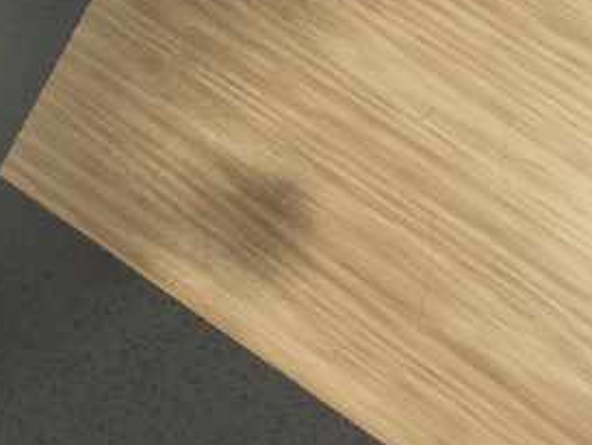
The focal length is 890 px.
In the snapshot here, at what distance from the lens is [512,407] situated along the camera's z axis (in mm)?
326

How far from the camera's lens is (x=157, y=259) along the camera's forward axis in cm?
33.9

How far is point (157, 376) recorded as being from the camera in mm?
345

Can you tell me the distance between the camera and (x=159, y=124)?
332 mm

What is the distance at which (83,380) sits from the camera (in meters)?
0.350

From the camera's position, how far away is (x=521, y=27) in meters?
0.310
